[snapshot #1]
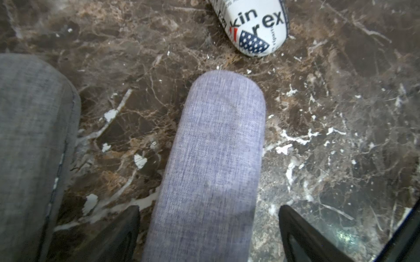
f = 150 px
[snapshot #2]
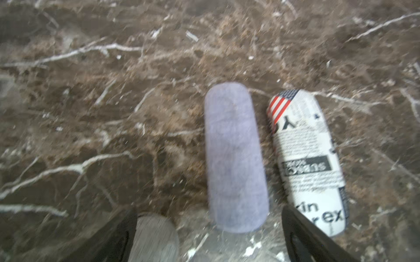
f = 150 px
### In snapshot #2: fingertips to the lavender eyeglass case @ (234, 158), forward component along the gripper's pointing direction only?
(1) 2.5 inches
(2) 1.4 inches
1

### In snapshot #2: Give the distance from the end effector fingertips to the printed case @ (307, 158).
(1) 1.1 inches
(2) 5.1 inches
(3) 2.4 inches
2

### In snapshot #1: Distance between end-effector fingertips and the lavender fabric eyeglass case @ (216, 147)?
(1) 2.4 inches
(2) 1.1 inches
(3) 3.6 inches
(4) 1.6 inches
4

